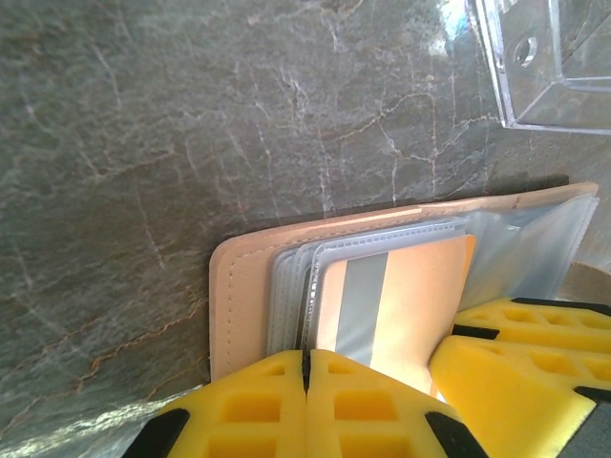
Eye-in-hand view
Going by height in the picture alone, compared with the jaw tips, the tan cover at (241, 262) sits higher.
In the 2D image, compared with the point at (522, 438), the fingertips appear higher.
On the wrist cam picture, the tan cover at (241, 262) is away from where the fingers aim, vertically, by 3.3 cm up.
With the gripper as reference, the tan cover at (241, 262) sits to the left.
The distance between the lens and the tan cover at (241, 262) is 7.7 cm.
